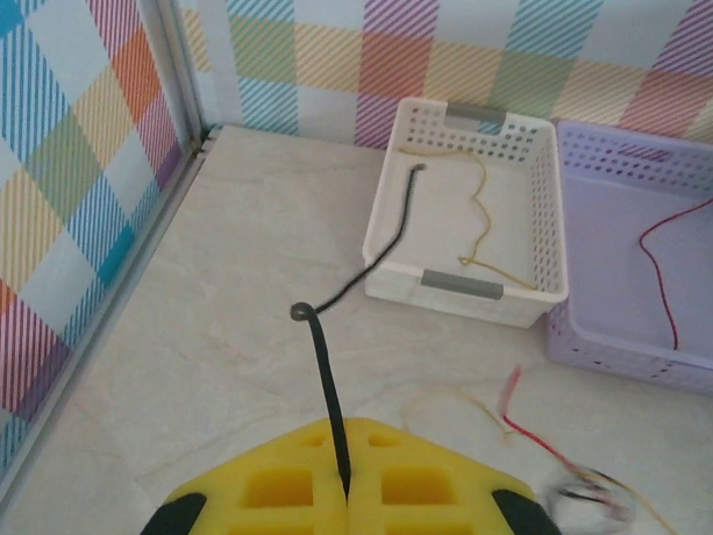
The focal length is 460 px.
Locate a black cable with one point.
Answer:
[323,379]

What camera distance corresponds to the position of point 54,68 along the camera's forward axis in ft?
1.387

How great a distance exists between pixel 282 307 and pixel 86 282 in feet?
0.773

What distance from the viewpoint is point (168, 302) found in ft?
1.680

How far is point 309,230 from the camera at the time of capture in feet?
1.924

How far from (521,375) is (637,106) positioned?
386 millimetres

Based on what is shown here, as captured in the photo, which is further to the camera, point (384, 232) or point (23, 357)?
point (384, 232)

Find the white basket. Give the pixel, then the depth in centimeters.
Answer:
[513, 307], 47.8 centimeters

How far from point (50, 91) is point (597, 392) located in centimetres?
62.4

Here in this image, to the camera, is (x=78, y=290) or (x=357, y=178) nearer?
(x=78, y=290)

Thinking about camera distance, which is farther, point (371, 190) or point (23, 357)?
point (371, 190)

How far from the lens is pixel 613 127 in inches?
24.37

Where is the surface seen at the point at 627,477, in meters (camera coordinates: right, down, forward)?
(0.257, 0.199, 0.435)

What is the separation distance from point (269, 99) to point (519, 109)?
352mm

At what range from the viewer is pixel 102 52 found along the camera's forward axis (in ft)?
1.612

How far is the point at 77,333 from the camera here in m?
0.523

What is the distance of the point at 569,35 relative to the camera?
1.762 ft

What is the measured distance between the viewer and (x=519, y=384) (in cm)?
48.3

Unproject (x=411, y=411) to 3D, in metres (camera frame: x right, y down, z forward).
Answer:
(0.055, 0.144, 0.458)
